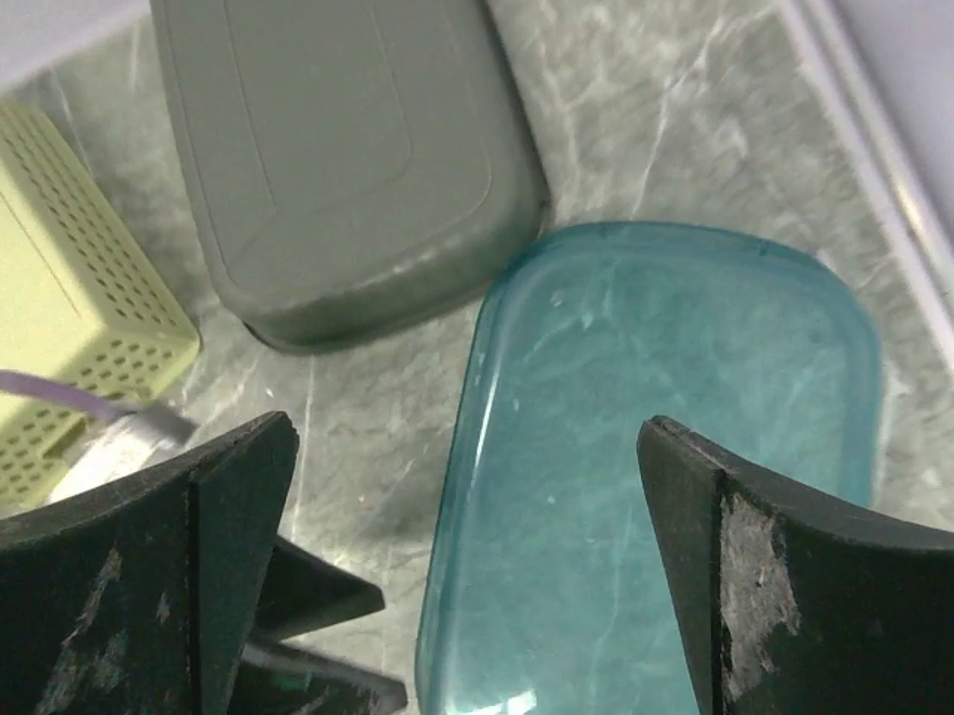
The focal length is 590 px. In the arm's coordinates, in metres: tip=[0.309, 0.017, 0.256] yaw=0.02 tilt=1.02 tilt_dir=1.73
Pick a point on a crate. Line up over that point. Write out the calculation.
Crate: pixel (91, 319)
Where the gripper would land: (565, 423)
Error right in the picture ≈ -0.300 m
Error up in the picture ≈ 0.066 m
Picture right, in the arm's axes = (cos(yaw), sin(yaw)) = (cos(0.02), sin(0.02)) = (1.000, 0.020)
Picture up, in the arm's axes = (-sin(yaw), cos(yaw)) = (-0.020, 1.000)
Move = error right × picture right + error up × picture up = -0.300 × (1.000, 0.020) + 0.066 × (-0.020, 1.000) = (-0.301, 0.060) m
Target = tip + move = (0.309, 0.017) + (-0.301, 0.060) = (0.008, 0.077) m
Length of the move = √((-0.301)² + 0.060²) = 0.307 m
Lined up before moving (within 0.02 m)? 0.307 ≥ 0.02, so no
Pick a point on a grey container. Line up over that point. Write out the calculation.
Grey container: pixel (362, 172)
Where the gripper would land: (565, 423)
Error right in the picture ≈ -0.124 m
Error up in the picture ≈ 0.162 m
Picture right, in the arm's axes = (cos(yaw), sin(yaw)) = (cos(0.02), sin(0.02)) = (1.000, 0.020)
Picture up, in the arm's axes = (-sin(yaw), cos(yaw)) = (-0.020, 1.000)
Move = error right × picture right + error up × picture up = -0.124 × (1.000, 0.020) + 0.162 × (-0.020, 1.000) = (-0.127, 0.160) m
Target = tip + move = (0.309, 0.017) + (-0.127, 0.160) = (0.182, 0.177) m
Length of the move = √((-0.127)² + 0.160²) = 0.204 m
Lined up before moving (within 0.02 m)? 0.204 ≥ 0.02, so no
